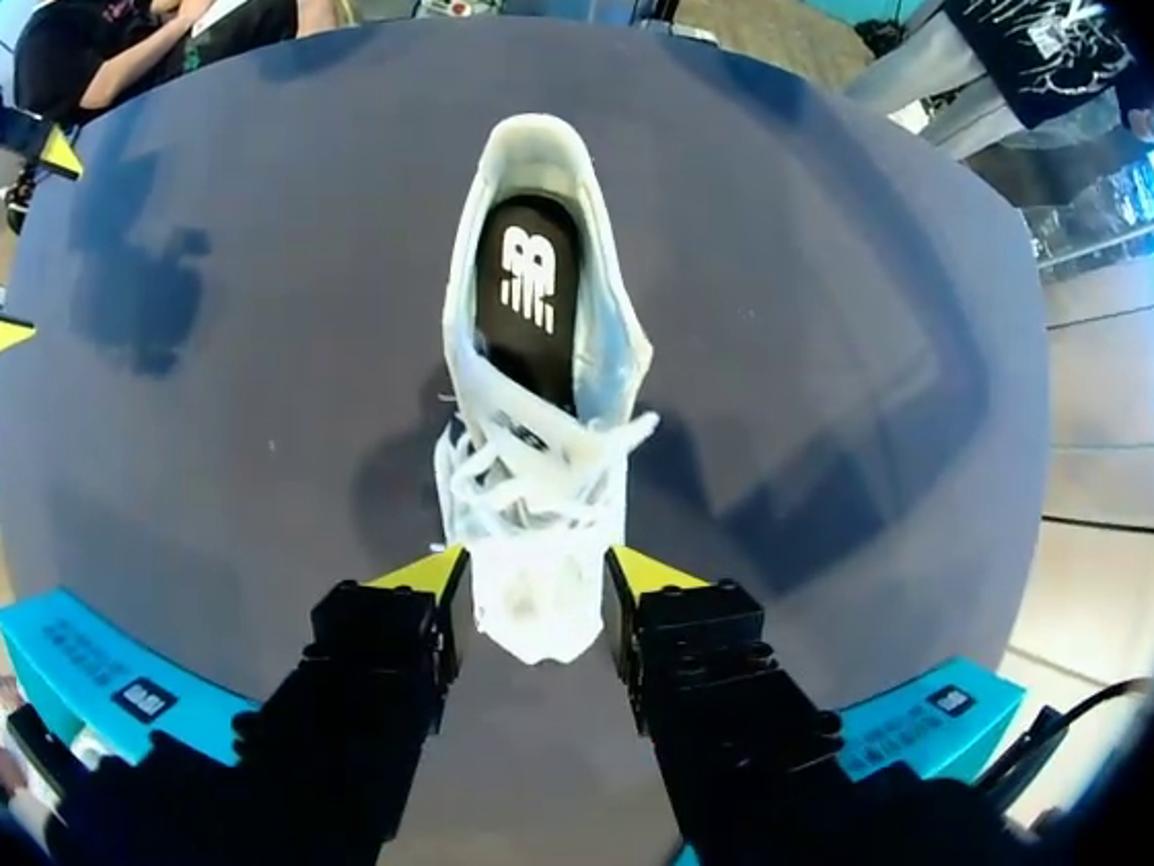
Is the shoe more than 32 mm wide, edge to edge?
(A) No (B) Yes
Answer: (B) Yes
